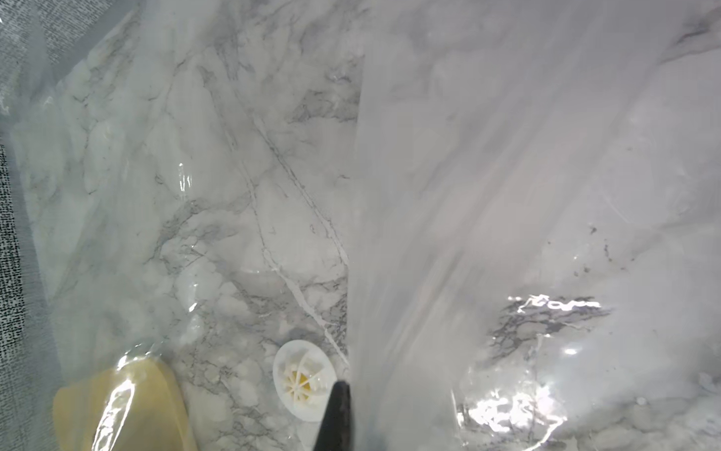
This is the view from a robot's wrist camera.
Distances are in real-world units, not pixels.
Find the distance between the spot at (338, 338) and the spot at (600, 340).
The actual distance between the spot at (338, 338) and the spot at (600, 340) is close to 0.143 m.
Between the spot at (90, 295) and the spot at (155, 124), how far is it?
distance from the spot at (155, 124) to the spot at (90, 295) is roughly 0.193 m
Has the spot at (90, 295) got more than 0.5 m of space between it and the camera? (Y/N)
N
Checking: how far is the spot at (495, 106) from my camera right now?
The spot at (495, 106) has a depth from the camera of 0.173 m.
